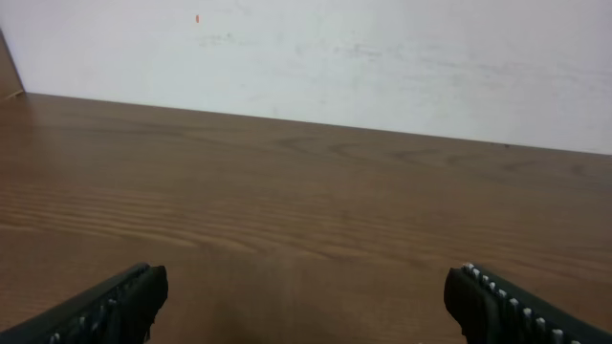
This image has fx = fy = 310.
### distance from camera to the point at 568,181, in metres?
0.53

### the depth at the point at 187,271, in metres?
0.29

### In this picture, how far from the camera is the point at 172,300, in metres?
0.26

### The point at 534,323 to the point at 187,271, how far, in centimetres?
28

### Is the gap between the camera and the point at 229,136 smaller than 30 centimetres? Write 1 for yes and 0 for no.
0

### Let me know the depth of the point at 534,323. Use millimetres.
66

